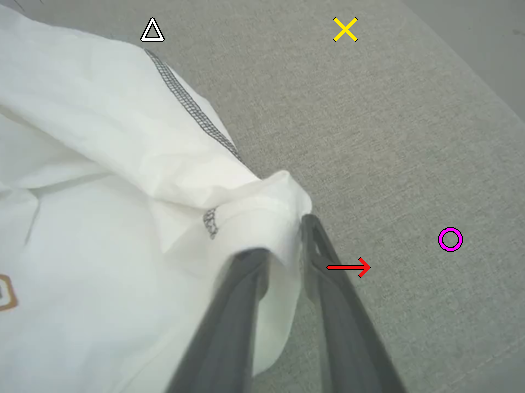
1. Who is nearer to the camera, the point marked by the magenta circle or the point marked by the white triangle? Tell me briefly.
The point marked by the magenta circle, I think.
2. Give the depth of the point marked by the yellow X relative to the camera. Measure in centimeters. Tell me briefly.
Maybe 21.6 centimeters.
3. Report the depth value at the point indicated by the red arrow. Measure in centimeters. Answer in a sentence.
That's 14.9 centimeters.
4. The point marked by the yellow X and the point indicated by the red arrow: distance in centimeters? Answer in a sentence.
It comes to 19.1 centimeters.
